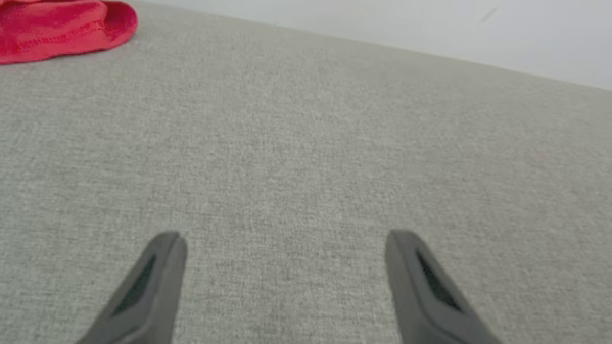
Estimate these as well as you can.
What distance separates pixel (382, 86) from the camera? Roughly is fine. about 328mm
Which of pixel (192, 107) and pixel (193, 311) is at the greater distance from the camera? pixel (192, 107)
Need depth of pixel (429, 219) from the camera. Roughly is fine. about 222mm
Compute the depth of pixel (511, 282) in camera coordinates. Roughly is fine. about 204mm
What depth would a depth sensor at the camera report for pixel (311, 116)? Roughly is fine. about 270mm
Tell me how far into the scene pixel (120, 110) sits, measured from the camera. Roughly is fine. about 237mm
